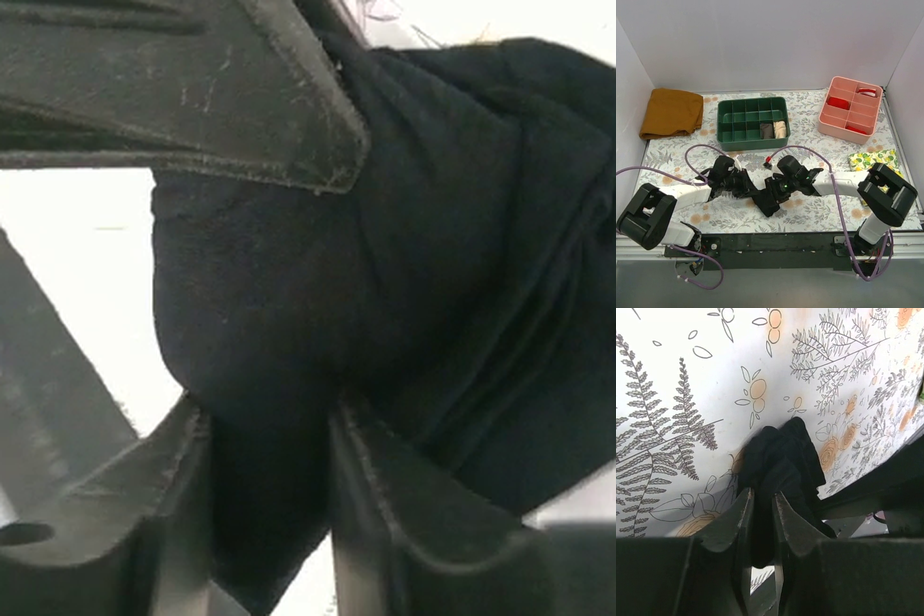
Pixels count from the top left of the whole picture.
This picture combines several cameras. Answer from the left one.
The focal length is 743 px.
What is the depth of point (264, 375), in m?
0.128
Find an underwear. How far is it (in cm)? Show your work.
Position in the image: (489, 259)
Edges: (341, 35), (525, 514)
Size in pixels = √((525 − 341)² + (514 − 35)²) = 513 px
Actual size ≈ 8.8 cm
Distance = focal length × actual size / size in pixels = 743 × 8.8 / 513 = 12.7 cm
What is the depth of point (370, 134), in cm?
11.5
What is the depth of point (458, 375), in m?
0.123
